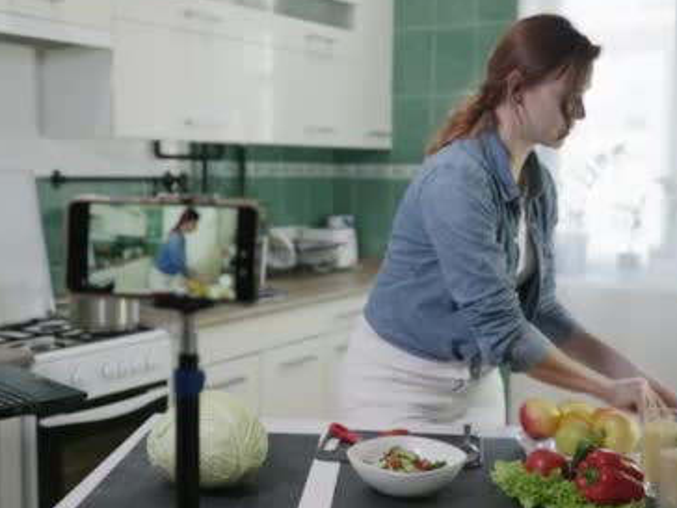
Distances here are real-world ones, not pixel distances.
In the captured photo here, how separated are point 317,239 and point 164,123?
1.04 metres

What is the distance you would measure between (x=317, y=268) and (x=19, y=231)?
131 centimetres

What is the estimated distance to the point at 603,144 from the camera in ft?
11.4

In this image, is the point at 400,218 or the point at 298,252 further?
the point at 298,252

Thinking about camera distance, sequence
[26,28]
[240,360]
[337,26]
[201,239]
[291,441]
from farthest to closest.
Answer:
[337,26]
[240,360]
[26,28]
[291,441]
[201,239]

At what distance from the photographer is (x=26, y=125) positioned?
111 inches

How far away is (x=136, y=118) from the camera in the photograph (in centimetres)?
276

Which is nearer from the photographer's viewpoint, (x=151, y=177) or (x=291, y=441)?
(x=291, y=441)

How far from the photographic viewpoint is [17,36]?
99.1 inches

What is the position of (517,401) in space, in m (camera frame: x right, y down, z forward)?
(0.73, 0.59, 3.79)

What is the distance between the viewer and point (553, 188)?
6.71 feet

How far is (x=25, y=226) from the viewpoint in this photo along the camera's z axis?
2.76 m

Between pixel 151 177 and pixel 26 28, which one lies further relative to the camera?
pixel 151 177

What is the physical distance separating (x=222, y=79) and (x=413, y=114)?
1.22m

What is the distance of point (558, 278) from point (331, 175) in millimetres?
1178

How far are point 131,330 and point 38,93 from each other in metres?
0.83

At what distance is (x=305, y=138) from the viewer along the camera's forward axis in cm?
353

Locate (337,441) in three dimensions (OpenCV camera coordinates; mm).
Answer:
(-1, 312, 1571)

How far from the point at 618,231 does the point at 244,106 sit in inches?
57.4

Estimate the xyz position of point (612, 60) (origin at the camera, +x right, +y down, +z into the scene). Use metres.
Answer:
(1.02, -0.72, 3.45)

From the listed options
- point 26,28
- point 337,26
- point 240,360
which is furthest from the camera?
point 337,26

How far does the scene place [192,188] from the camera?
3431mm

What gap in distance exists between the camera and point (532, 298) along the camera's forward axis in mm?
1984
